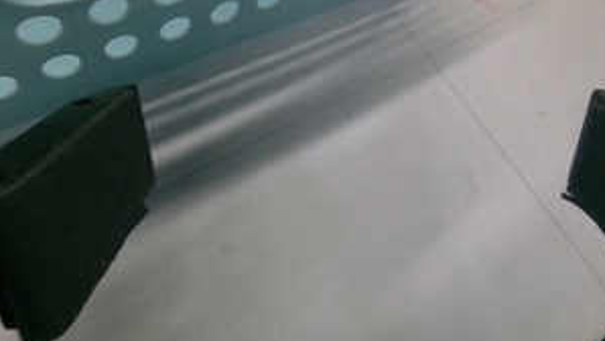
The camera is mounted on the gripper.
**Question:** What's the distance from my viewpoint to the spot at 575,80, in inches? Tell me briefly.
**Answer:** 6.7 inches.

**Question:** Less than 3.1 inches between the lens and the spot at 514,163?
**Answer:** no

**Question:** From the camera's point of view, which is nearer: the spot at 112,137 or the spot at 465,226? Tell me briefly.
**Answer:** Looks like the spot at 112,137.

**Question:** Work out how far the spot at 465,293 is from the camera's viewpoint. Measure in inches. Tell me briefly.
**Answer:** Close to 5.2 inches.

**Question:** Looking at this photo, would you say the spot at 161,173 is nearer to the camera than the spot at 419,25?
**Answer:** yes

